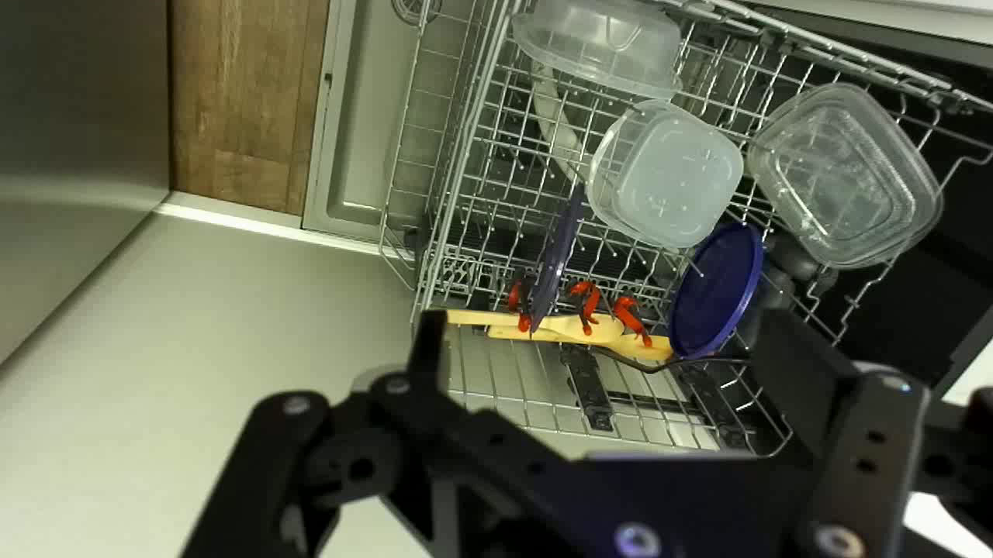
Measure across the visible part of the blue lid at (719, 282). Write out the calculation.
Actual size ≈ 17.9 cm
Edges: (681, 356), (749, 226)
Apparent size = √((749 - 681)² + (356 - 226)²) = 147 px
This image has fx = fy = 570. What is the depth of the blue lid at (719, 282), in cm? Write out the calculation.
Depth = focal length × actual size / apparent size = 570 × 17.9 / 147 = 69.4 cm
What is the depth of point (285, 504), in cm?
8.4
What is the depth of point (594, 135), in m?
0.723
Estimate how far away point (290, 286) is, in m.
1.031
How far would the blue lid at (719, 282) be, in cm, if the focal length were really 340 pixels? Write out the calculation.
Depth = focal length × actual size / apparent size = 340 × 17.9 / 147 = 41.4 cm
